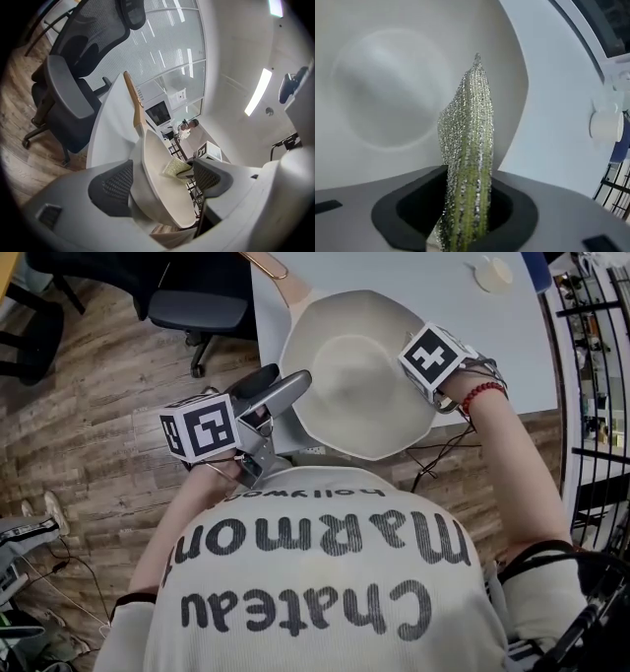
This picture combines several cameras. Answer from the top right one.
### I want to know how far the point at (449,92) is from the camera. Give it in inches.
7.2 inches

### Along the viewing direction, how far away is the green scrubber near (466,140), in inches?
3.2 inches

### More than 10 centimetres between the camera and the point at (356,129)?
yes

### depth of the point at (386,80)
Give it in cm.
15.1 centimetres

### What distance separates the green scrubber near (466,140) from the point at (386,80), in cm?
16.1 centimetres

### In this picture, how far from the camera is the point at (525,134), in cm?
23.7 centimetres

